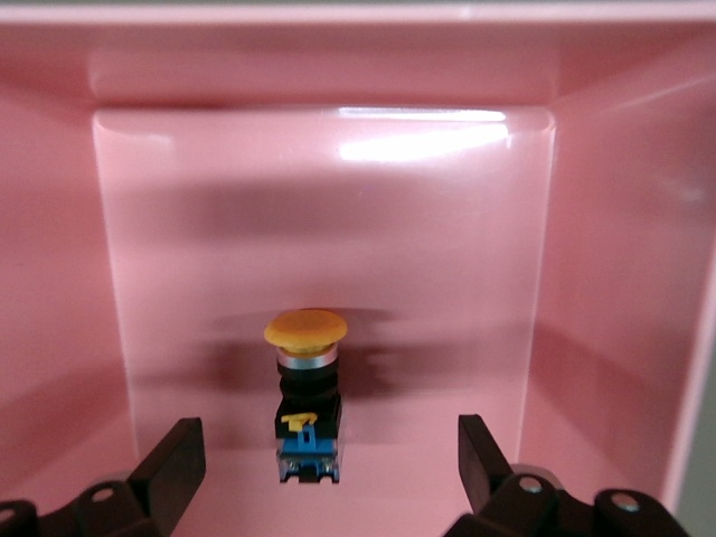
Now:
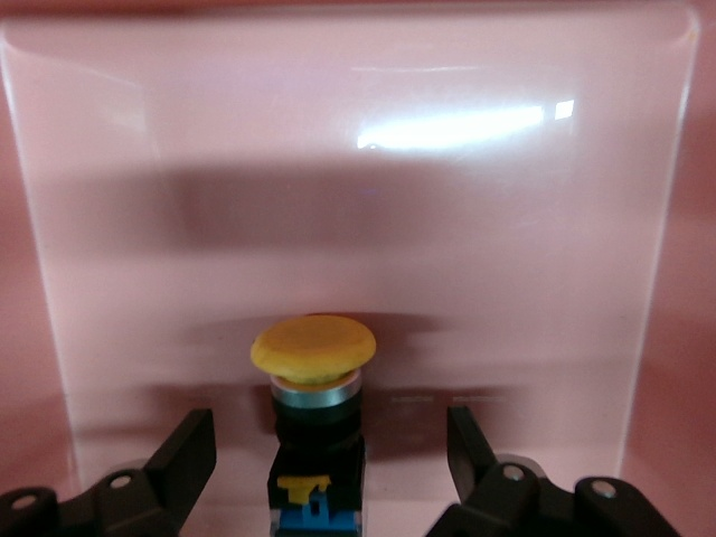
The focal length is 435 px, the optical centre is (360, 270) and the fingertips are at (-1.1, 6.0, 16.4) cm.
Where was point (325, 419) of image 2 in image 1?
[313, 377]
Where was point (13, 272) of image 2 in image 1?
[90, 258]
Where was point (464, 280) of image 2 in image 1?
[411, 276]
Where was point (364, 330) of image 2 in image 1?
[339, 319]
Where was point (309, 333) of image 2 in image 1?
[302, 321]
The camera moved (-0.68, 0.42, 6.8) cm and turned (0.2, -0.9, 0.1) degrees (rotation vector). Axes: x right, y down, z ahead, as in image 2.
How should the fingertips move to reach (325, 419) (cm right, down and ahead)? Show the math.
Same point in image 1: (313, 377)
Lens distortion: small
With the camera's turn undone = (313, 377) rotated by (-0.2, 0.9, -0.1) degrees = (320, 379)
Parallax in y = 379 - 419 = -40 px
Pixels from centre = 379 - 270 = 109 px
Depth = (focal length * move down - pixels from centre * move ahead) / parallax = (435 * 0.42 - 109 * 6.8) / (-40) = (182.7 - 741.2) / (-40) = -558.5 / (-40) = 14.0 cm
Right of the camera = (x - centre x) * depth / focal length = (325 - 360) * 14.0 / 435 = -1.1 cm
Down from the camera = (y - centre y) * depth / focal length = (419 - 270) * 14.0 / 435 = 4.8 cm
From the fingertips = (right, down, depth) - fingertips = (-1.1, 4.8, 14.0) - (-1.1, 6.0, 16.4) = (0.0, -1.2, -2.4) cm
Between the fingers? maybe
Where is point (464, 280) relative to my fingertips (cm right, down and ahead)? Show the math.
Same point in image 1: (411, 276)
Lens distortion: small
With the camera's turn undone = (411, 276) rotated by (-0.2, 0.9, -0.1) degrees = (418, 277)
Parallax in x = 418 - 464 = -46 px
Pixels from centre = 418 - 360 = 58 px
Depth = (focal length * move right - pixels from centre * move ahead) / parallax = (435 * (-0.68) - 58 * 6.8) / (-46) = (-295.8 - 394.4) / (-46) = -690.2 / (-46) = 15.0 cm
Right of the camera = (x - centre x) * depth / focal length = (464 - 360) * 15.0 / 435 = 3.6 cm
Down from the camera = (y - centre y) * depth / focal length = (280 - 270) * 15.0 / 435 = 0.3 cm
From the fingertips = (right, down, depth) - fingertips = (3.6, 0.3, 15.0) - (-1.1, 6.0, 16.4) = (4.7, -5.7, -1.4) cm
Between the fingers? no
